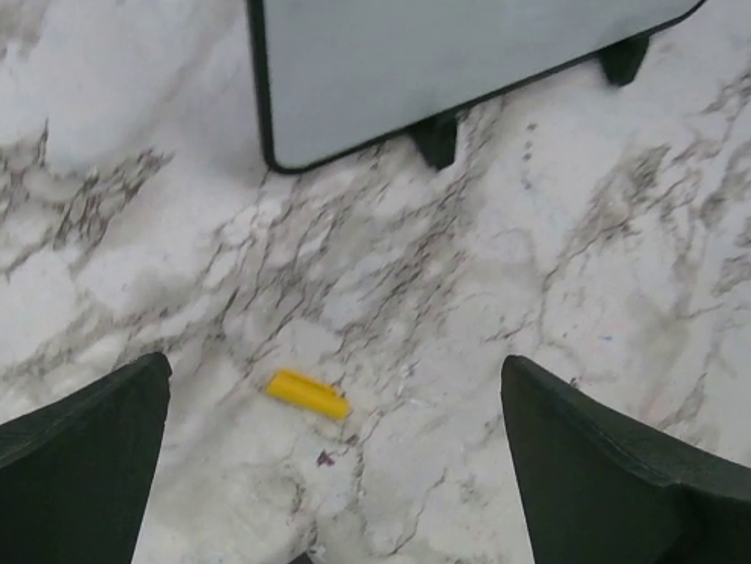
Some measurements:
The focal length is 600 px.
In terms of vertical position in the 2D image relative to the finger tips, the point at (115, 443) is further down.
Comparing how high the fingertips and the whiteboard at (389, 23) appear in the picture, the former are lower.
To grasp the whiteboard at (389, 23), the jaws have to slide right.
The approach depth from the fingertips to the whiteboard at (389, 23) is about 155 mm.
